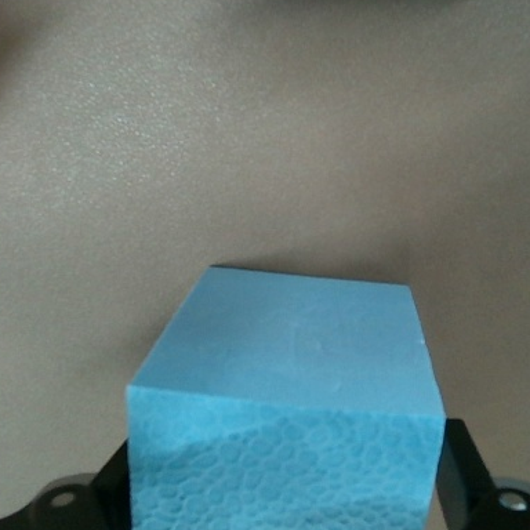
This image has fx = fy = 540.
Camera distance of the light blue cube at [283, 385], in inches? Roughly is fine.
4
